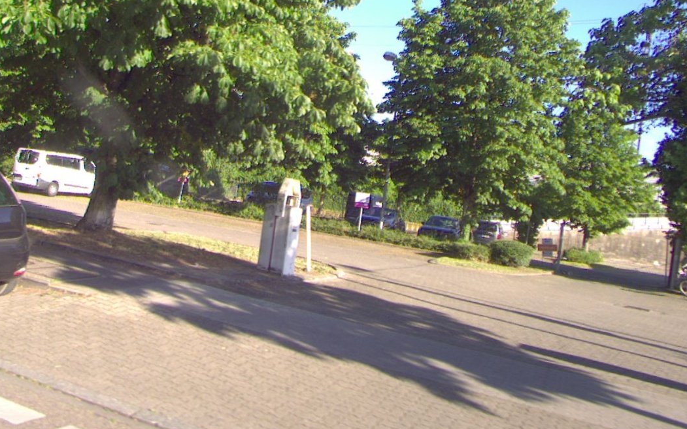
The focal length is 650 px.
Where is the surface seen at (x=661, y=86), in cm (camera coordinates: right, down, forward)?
(1290, -513, 2882)

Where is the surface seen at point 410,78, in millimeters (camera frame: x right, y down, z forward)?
(2614, -5343, 26698)

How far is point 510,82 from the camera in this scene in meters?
25.1

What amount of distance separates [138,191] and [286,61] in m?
3.37

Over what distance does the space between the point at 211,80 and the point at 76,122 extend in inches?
153

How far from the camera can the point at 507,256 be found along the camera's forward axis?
24237 millimetres

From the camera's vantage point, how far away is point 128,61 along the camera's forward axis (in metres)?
8.59

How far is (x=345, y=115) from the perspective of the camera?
10875 mm

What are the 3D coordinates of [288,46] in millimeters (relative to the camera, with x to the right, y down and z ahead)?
(-927, -2717, 10694)

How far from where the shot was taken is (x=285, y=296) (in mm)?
8989

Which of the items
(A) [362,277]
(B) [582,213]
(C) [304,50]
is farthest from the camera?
(B) [582,213]

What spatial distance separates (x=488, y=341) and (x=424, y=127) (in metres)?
18.5

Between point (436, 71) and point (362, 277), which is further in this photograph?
point (436, 71)

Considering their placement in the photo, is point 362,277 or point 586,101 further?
point 586,101

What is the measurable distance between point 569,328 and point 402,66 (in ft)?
55.7

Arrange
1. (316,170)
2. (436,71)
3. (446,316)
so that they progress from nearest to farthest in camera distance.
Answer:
(446,316) < (436,71) < (316,170)

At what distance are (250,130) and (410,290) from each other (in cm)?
461

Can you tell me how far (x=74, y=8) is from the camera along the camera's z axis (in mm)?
7642

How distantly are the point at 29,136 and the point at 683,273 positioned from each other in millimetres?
36939

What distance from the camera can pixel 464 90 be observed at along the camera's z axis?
25.4m

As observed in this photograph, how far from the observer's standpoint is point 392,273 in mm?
15515

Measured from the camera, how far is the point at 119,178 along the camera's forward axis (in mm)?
10385
